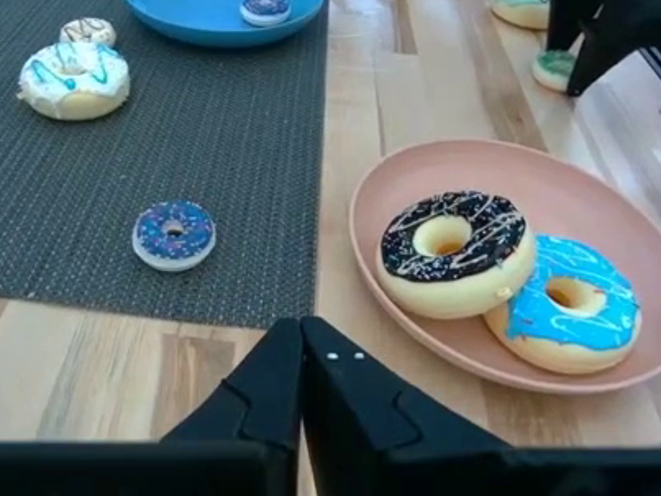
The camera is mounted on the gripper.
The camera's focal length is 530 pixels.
Question: For a grab at the centre of this view, which way should the robot correct to get the blue donut at pixel x=176, y=227, left or right? Answer in JSON.
Answer: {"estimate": "left"}

Question: The blue donut at pixel x=176, y=227 would end up on which side, left or right, if the picture were turned through 360°? Answer in JSON.
Answer: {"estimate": "left"}

Question: If the left and right halves of the photo were swapped, would the white donut at pixel x=74, y=81 end up in the right half? Answer in JSON.
Answer: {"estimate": "yes"}

Question: If a printed copy of the photo were rotated by 180 degrees twice, where would the white donut at pixel x=74, y=81 be, left or right? Answer in JSON.
Answer: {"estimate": "left"}

